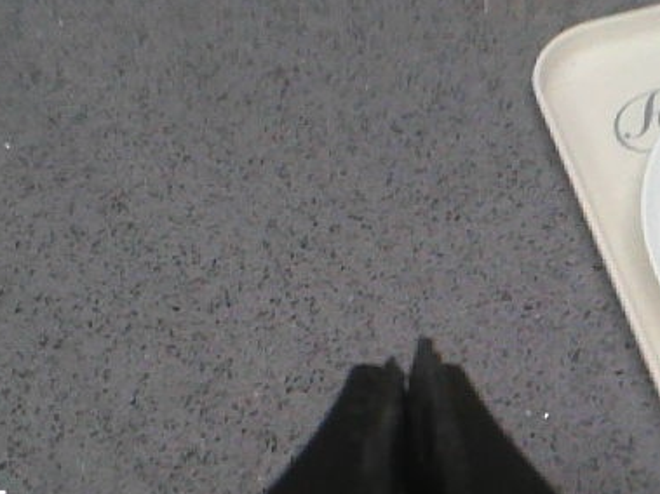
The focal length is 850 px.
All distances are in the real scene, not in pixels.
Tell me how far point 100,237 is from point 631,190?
222mm

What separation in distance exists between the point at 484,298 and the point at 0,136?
0.25 meters

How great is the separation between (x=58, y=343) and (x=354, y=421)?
0.870ft

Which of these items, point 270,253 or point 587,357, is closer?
point 587,357

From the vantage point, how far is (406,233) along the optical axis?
0.35 meters

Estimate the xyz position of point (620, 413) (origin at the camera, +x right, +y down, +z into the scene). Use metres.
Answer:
(0.098, 0.056, 0.282)

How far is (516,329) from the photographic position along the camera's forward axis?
12.16 inches

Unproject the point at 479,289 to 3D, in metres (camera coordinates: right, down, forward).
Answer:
(0.057, 0.016, 0.323)

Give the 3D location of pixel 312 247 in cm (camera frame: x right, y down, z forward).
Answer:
(-0.7, 0.0, 35.0)

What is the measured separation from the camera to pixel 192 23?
45.6cm

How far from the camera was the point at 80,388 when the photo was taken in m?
0.33

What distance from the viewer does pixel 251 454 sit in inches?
11.79

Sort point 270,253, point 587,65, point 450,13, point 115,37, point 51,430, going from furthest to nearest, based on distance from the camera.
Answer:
point 115,37 → point 450,13 → point 587,65 → point 270,253 → point 51,430

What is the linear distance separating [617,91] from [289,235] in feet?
0.52

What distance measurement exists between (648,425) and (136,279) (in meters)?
0.21

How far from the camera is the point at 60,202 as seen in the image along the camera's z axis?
0.39 m

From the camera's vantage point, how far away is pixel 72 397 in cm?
32.9

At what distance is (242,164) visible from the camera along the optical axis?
386mm

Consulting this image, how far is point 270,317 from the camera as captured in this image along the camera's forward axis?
33.3cm

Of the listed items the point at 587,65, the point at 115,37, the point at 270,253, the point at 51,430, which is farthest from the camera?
the point at 115,37

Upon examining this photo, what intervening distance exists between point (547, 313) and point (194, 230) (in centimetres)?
15.2

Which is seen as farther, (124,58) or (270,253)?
(124,58)
